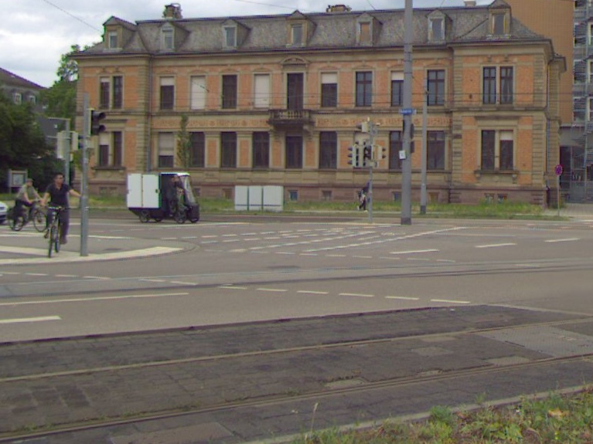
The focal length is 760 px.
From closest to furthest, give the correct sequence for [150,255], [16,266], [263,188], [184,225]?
[16,266] < [150,255] < [184,225] < [263,188]

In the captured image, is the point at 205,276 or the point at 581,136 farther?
the point at 581,136

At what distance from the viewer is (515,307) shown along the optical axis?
360 inches

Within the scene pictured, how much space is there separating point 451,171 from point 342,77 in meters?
10.4

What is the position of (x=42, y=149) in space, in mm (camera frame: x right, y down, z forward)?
(-22789, -6458, 71829)

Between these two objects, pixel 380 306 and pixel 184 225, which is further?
pixel 184 225

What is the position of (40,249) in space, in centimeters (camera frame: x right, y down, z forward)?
(-561, 54, 1770)

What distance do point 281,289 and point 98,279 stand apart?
3035 mm

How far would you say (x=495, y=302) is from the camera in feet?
30.8

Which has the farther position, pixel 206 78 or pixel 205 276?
pixel 206 78

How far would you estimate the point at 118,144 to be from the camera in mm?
59718

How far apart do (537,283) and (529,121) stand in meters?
39.6

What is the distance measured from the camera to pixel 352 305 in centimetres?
905

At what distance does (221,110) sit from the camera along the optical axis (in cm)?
5731

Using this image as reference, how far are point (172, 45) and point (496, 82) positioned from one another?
24.6 metres

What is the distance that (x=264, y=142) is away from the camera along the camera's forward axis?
60629 mm

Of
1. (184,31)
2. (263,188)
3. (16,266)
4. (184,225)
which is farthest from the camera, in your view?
(184,31)

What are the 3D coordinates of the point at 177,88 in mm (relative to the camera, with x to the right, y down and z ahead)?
(-8924, -9761, 58612)

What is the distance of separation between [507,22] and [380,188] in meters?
14.0

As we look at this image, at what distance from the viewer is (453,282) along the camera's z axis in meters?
11.4

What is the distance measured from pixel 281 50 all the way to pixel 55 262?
42.5 m

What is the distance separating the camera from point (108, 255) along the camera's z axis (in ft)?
54.5

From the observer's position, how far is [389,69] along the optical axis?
5290cm
